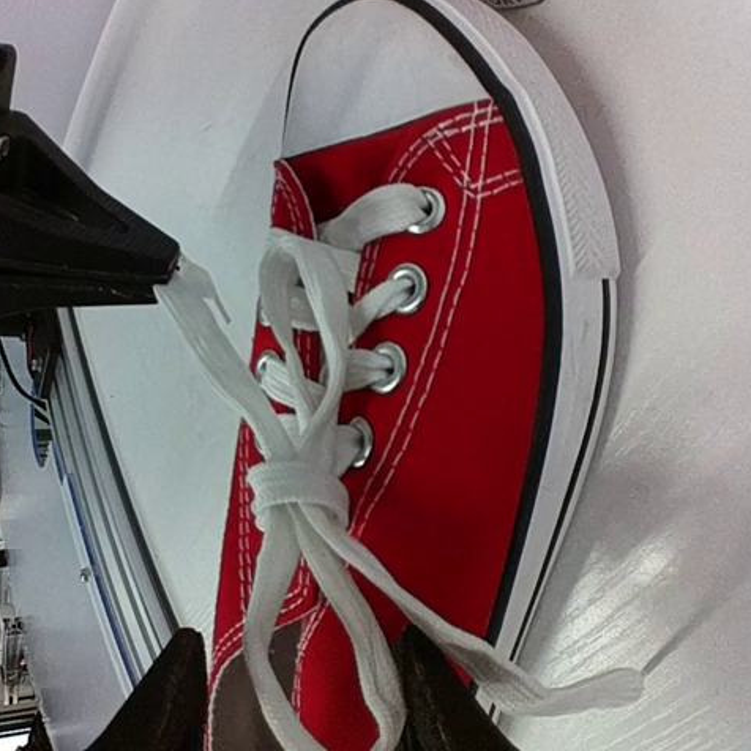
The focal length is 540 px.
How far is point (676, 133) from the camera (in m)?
0.094
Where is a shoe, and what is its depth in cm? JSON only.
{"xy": [418, 395], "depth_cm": 9.8}
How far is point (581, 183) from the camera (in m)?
0.093
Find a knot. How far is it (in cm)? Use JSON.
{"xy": [278, 483], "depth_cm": 9.7}
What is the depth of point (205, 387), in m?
0.252
